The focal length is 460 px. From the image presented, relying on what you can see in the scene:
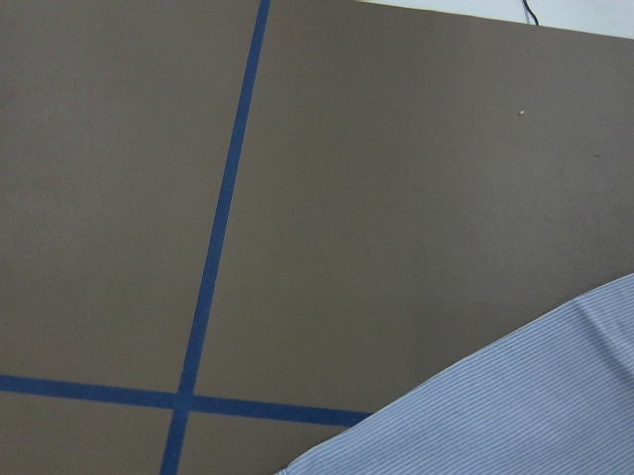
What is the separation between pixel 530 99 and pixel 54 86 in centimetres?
42.8

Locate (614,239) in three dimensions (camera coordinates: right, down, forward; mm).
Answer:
(242, 0, 375)

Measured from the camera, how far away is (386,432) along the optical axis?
292 millimetres

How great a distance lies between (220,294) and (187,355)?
0.047 meters

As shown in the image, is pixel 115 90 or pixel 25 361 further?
pixel 115 90

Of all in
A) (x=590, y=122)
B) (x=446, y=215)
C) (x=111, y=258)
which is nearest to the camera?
(x=111, y=258)

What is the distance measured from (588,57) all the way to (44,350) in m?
0.546

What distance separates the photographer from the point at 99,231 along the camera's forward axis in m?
0.341

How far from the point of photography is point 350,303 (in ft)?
1.092

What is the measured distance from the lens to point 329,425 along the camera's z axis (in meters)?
0.297

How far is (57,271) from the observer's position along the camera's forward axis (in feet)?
1.068

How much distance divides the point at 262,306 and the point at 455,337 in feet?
0.457

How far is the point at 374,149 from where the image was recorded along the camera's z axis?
393 millimetres

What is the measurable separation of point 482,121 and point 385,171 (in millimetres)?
110

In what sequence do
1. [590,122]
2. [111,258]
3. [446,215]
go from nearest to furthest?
1. [111,258]
2. [446,215]
3. [590,122]

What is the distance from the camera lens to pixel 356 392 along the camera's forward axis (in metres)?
0.307

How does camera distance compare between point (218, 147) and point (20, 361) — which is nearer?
point (20, 361)

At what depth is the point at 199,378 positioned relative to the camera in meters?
0.302

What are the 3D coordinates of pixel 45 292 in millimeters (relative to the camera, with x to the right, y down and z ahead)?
(-188, 36, 318)

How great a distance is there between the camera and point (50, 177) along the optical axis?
35.7 cm

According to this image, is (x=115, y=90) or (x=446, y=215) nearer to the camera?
(x=446, y=215)

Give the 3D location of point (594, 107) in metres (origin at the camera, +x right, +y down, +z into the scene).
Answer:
(0.263, -0.126, 0.435)

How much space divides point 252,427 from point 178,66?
1.028 feet
